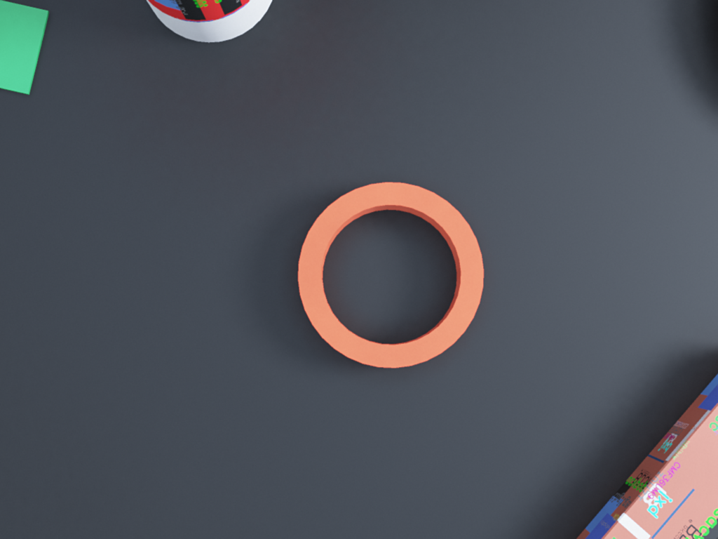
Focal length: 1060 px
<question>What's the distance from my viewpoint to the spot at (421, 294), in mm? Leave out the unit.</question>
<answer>595</answer>
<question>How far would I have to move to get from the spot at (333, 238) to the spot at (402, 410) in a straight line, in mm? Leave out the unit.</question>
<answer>104</answer>
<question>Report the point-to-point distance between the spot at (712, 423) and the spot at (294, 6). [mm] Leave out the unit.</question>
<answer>325</answer>
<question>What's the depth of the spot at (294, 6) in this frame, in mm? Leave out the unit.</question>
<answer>604</answer>
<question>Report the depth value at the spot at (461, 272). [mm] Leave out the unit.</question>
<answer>572</answer>
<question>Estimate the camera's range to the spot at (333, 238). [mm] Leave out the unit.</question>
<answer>591</answer>
